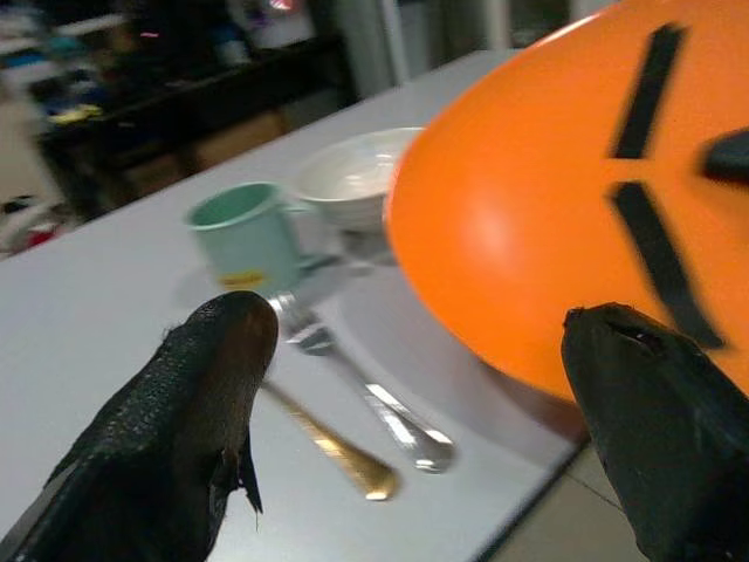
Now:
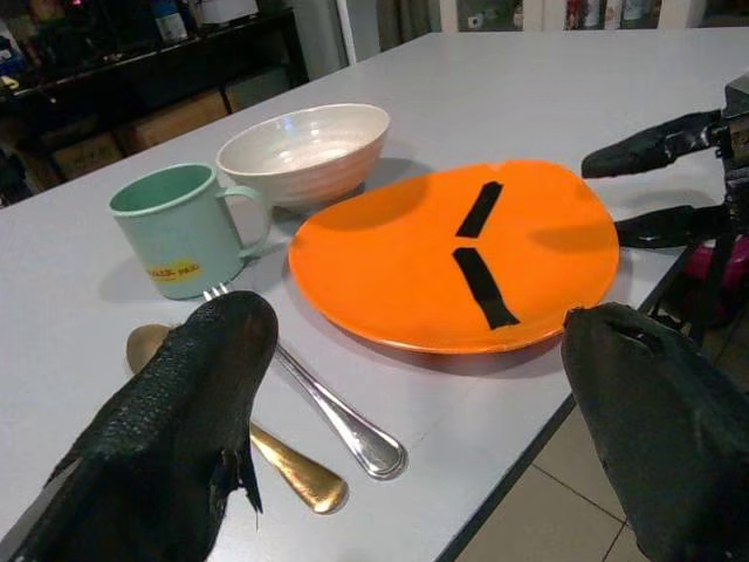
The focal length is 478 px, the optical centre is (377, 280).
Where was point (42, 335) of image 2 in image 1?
[125, 336]
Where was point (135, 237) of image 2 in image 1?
[208, 249]
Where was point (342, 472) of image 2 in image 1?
[396, 464]
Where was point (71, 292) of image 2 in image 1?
[149, 298]
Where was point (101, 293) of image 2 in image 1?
[175, 299]
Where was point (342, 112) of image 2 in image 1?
[394, 132]
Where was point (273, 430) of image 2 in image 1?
[331, 425]
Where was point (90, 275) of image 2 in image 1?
[165, 284]
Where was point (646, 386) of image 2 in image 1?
on the gripper
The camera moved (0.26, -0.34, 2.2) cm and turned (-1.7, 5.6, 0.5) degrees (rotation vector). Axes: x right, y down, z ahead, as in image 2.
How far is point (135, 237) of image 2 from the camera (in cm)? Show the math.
In image 1: (208, 249)
Lens distortion: small
Corrected for the turn = (208, 249) rotated by (1.7, -5.6, -0.5) degrees = (153, 235)
Shift in x = 153 - 135 = 18 px
Pixels from centre = 153 - 377 = -224 px
Depth = (focal length * move right - pixels from centre * move ahead) / shift = (478 * 0.26 - (-224) * 2.2) / 18 = (124.28 - (-492.8)) / 18 = 617.08 / 18 = 34.3 cm
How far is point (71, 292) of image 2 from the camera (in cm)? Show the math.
In image 1: (149, 298)
Lens distortion: small
Corrected for the turn = (149, 298) rotated by (1.7, -5.6, -0.5) degrees = (89, 287)
Shift in x = 89 - 71 = 18 px
Pixels from centre = 89 - 377 = -288 px
Depth = (focal length * move right - pixels from centre * move ahead) / shift = (478 * 0.26 - (-288) * 2.2) / 18 = (124.28 - (-633.6)) / 18 = 757.88 / 18 = 42.1 cm
